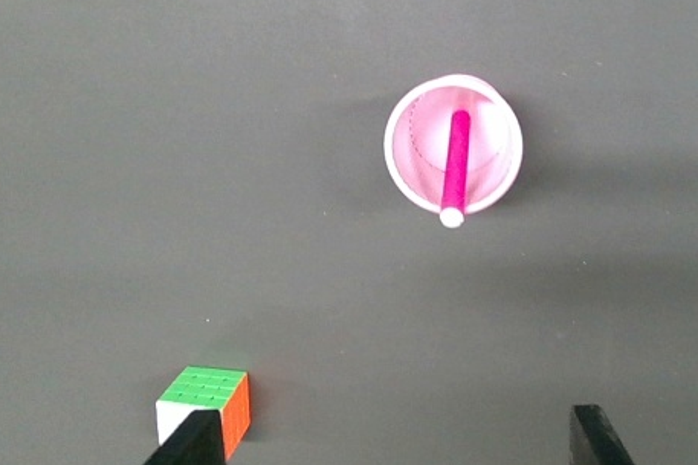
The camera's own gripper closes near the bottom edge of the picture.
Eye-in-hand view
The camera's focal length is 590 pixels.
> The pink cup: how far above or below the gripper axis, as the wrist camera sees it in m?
0.104 m up
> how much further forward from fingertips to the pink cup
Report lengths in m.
0.323 m
